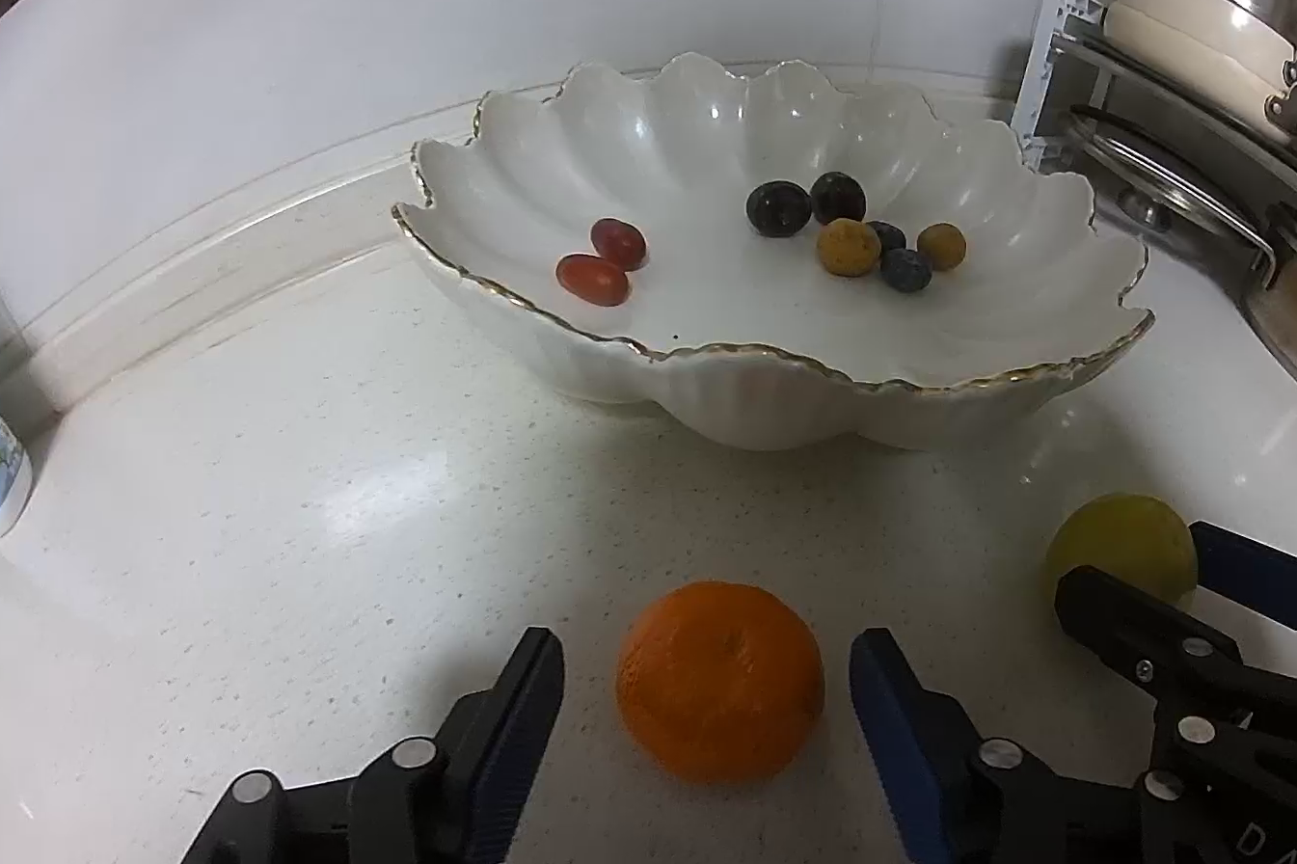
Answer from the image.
Q: Which way, left or right, should you tell someone standing behind the camera and facing the same way to turn so the green fruit near (1138, 539) is straight ahead?
(1) right (2) left
A: (1) right
Q: Which way should I push the orange near (720, 678) to get it farther from the green fruit near (1138, 539): right or left, from the camera's view?
(1) right (2) left
A: (2) left
